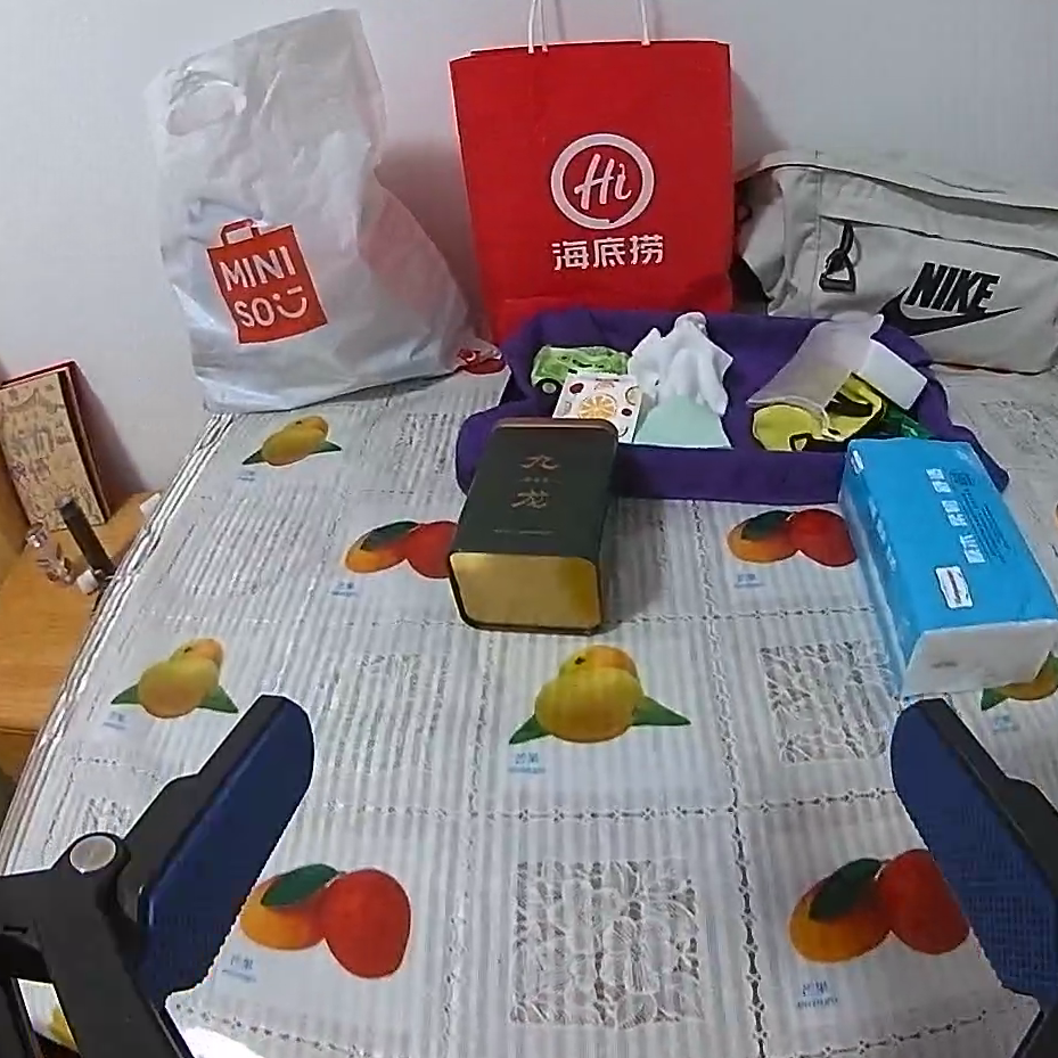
Q: Measured horizontally, which side edge of the photo is a shorter distance from the blue tissue pack: left or right?
A: right
Q: Sweeping the gripper from the image's left edge toward its right edge, which object does it meet first, the blue tissue pack or the white glove?
A: the white glove
